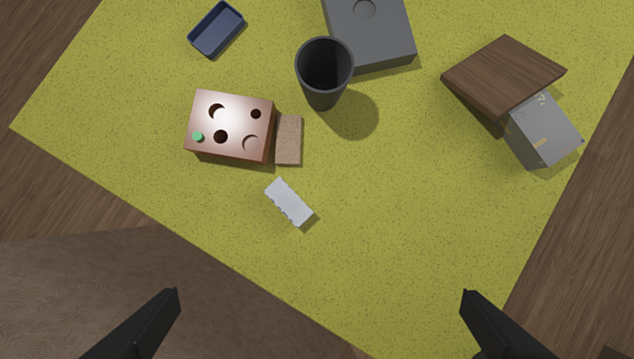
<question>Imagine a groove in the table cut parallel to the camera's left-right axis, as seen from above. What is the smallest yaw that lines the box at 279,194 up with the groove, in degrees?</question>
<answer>46</answer>
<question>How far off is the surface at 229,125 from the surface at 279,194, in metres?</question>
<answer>0.12</answer>
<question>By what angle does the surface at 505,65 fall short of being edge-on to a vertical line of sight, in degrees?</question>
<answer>66</answer>
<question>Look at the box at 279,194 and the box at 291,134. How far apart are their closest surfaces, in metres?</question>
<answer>0.02</answer>
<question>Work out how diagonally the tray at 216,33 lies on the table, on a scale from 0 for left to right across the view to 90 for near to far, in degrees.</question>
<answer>50</answer>
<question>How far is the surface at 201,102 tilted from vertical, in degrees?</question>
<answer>90</answer>
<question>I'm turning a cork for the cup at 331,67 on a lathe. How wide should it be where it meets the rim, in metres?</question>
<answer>0.06</answer>
